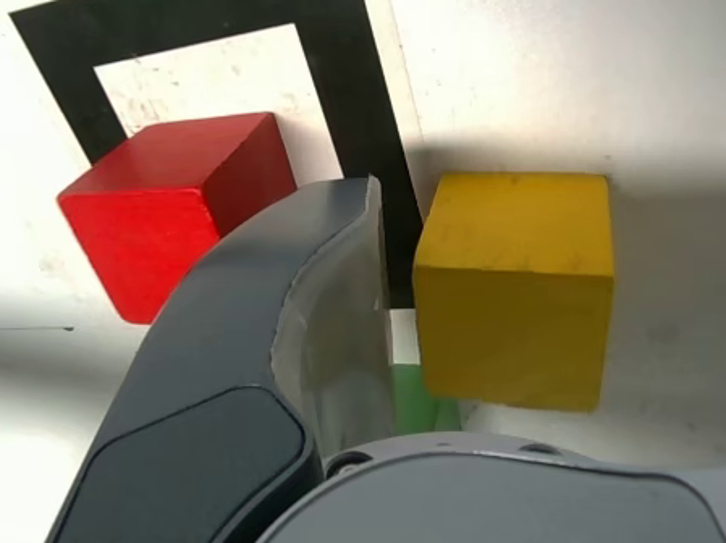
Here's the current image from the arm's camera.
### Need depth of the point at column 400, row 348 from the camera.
Depth: 198 millimeters.

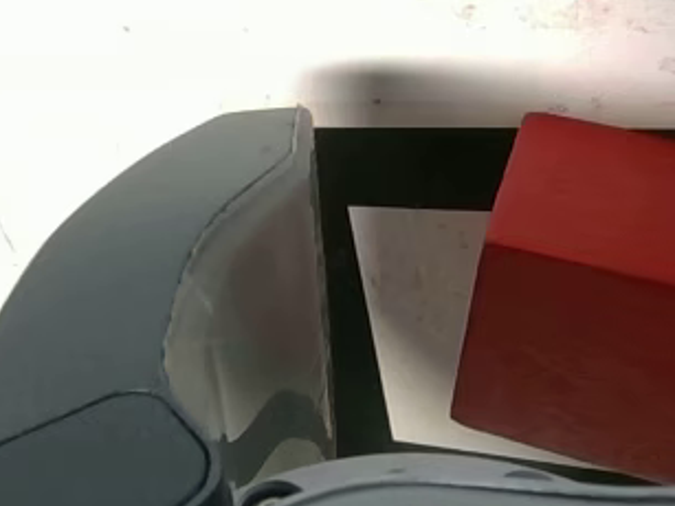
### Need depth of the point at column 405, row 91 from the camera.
Depth: 157 millimeters.

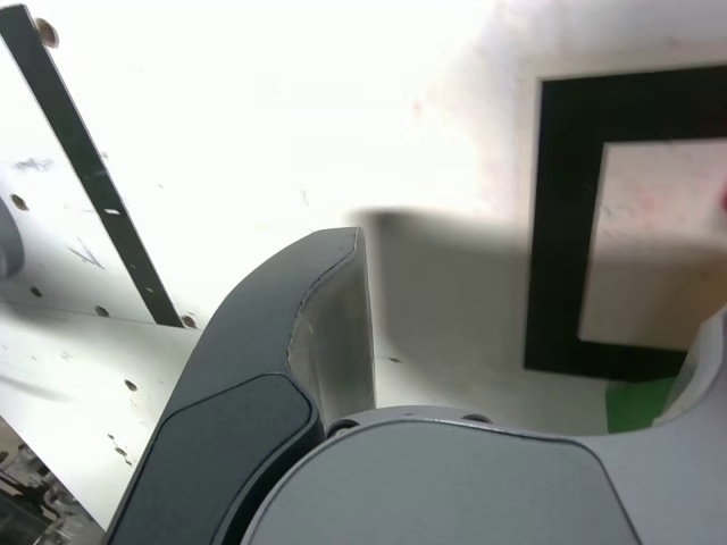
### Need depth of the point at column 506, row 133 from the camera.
Depth: 126 millimeters.

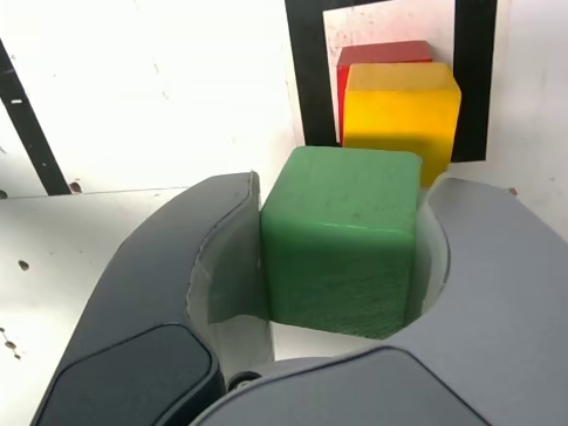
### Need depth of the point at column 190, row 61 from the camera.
Depth: 251 millimeters.

